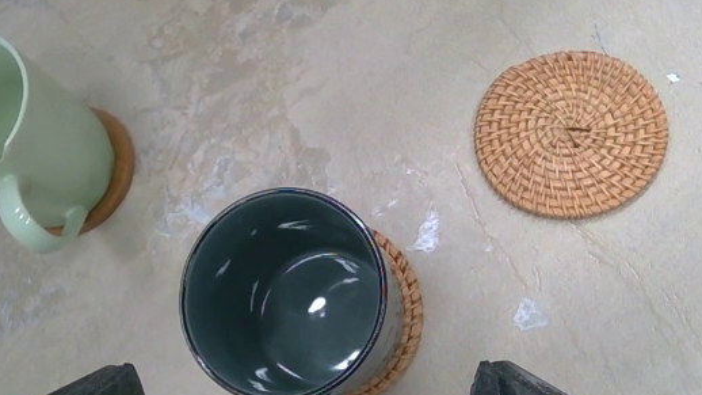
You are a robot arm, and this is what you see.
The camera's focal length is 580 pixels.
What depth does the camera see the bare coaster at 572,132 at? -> 31.4 cm.
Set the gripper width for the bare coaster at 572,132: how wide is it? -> 9.9 cm.
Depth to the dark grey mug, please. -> 32.2 cm.
